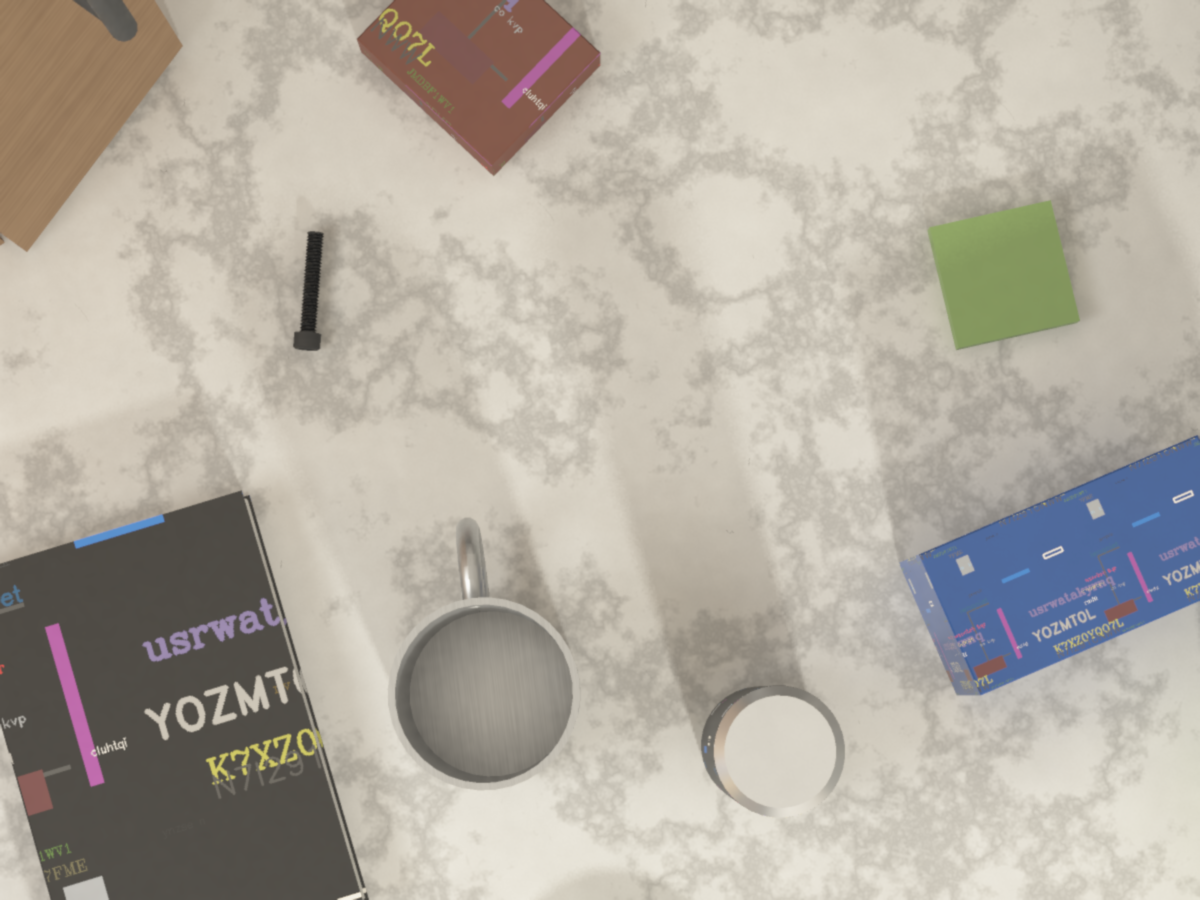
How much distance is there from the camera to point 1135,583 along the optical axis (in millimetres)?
1161

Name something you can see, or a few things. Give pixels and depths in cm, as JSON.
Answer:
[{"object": "box", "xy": [482, 67], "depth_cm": 123.0}]

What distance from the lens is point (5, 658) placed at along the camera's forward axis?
47.41 inches

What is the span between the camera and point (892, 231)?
1.252 metres

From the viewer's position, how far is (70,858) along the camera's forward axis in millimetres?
1197

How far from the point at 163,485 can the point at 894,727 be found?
349mm

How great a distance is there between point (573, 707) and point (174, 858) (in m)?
0.200

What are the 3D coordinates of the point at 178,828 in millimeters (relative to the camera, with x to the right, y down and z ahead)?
(-185, 166, 1198)

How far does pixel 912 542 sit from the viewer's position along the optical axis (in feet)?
4.067

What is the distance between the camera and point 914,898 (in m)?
1.225

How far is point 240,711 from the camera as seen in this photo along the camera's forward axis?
3.946ft

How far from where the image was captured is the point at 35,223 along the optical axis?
4.033ft

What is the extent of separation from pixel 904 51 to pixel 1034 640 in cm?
28.7

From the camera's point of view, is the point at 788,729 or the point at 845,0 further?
the point at 845,0

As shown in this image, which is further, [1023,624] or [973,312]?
[973,312]

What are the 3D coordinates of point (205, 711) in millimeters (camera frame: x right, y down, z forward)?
(-174, 115, 1203)

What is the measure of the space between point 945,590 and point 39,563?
398 millimetres
